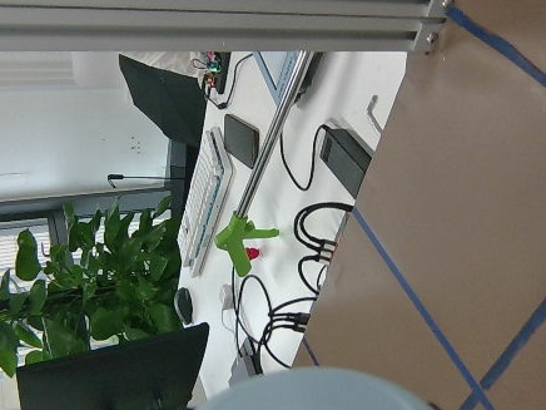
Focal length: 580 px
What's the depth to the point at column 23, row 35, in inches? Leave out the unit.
14.4
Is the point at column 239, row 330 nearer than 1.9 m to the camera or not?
Yes
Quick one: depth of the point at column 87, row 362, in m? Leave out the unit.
0.921
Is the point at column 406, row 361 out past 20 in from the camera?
Yes
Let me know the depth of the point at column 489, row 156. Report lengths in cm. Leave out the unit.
47.2
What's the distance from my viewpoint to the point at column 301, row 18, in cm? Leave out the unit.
43.6
